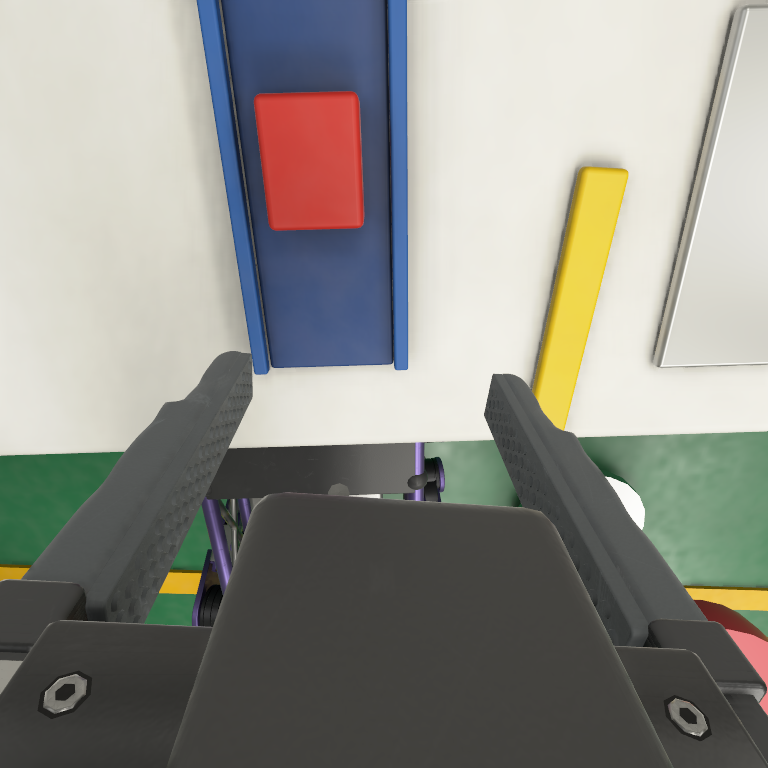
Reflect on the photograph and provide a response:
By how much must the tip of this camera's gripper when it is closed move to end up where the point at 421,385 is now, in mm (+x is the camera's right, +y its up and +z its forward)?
(33, -1, 207)

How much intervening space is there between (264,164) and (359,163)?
0.172 feet

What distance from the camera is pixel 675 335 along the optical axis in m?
0.351

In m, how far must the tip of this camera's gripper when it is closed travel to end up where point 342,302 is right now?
0.178

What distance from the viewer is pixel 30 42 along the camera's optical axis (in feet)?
0.907

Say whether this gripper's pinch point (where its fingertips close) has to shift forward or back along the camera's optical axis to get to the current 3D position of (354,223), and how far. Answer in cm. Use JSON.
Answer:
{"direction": "forward", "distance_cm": 11.6}

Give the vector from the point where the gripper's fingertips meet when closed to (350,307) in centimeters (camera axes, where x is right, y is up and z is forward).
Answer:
(-1.9, 5.3, 16.8)

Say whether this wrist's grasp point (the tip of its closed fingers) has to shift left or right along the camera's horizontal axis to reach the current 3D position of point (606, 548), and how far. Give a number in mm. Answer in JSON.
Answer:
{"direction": "right", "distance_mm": 47}

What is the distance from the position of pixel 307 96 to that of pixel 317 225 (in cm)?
6.5

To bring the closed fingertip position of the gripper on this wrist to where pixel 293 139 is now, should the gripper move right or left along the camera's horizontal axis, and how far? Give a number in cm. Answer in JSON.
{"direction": "left", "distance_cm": 4.5}

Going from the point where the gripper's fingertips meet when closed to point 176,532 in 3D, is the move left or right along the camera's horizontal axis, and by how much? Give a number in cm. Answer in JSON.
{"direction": "left", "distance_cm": 3.9}

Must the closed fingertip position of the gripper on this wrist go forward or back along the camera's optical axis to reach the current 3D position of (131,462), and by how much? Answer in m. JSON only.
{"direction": "back", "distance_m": 0.066}

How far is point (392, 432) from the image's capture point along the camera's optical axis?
15.49 inches

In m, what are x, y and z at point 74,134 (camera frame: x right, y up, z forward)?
(-0.188, 0.152, 0.297)

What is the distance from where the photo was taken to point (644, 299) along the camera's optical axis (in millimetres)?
349

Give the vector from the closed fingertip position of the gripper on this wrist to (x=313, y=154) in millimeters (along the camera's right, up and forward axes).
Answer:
(-35, 126, 99)

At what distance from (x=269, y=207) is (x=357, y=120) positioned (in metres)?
0.068

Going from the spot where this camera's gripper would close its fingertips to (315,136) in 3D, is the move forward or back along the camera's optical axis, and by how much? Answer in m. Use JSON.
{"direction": "forward", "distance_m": 0.096}

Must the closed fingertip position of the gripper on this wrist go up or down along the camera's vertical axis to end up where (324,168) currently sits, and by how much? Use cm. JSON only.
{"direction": "up", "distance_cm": 12.0}

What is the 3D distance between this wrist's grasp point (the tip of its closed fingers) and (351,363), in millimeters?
188
